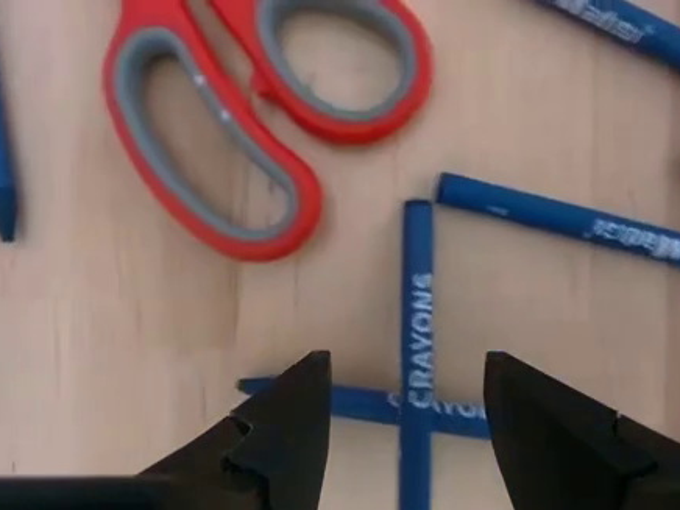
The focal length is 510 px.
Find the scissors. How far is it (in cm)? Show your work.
Pixel: (159, 31)
Endpoints: (140, 175), (246, 98)
Size in pixels = sqrt((246 - 140)^2 + (175 - 98)^2) = 131 px
True size ≈ 3.2 cm
Distance = focal length * true size / size in pixels = 510 * 3.2 / 131 = 12.5 cm
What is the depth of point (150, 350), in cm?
13.3
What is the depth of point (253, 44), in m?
0.12
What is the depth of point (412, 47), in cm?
12.4
